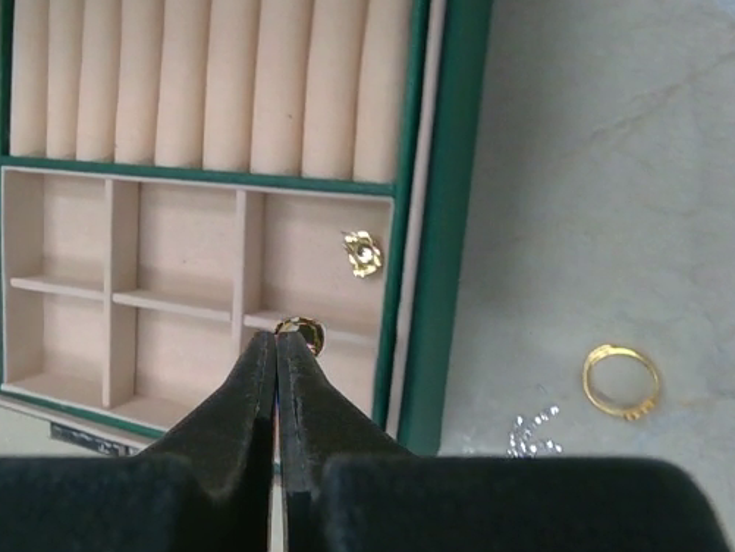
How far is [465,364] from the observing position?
0.231 metres

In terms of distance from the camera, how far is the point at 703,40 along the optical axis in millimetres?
199

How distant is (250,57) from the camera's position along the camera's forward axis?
183mm

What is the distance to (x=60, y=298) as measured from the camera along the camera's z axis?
22.5cm

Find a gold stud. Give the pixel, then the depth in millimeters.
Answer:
[364,253], 191 millimeters

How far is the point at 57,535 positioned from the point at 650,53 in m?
0.215

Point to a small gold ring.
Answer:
(300, 335)

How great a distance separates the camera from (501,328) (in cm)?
22.5

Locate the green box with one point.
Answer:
(449, 209)

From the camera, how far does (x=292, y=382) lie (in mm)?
106

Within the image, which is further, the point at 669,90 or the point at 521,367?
the point at 521,367

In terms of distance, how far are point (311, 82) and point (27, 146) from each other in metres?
0.107

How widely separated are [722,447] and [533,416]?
5.5 cm

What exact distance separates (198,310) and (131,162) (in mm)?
52

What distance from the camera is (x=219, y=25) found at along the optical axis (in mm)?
184

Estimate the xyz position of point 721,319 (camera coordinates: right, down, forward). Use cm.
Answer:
(10.5, 1.3, 20.6)

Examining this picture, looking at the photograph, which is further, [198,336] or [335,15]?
[198,336]

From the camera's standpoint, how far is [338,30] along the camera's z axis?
17.4 centimetres

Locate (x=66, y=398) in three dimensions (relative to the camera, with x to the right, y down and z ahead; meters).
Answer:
(-0.107, 0.044, 0.215)

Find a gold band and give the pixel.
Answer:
(621, 378)
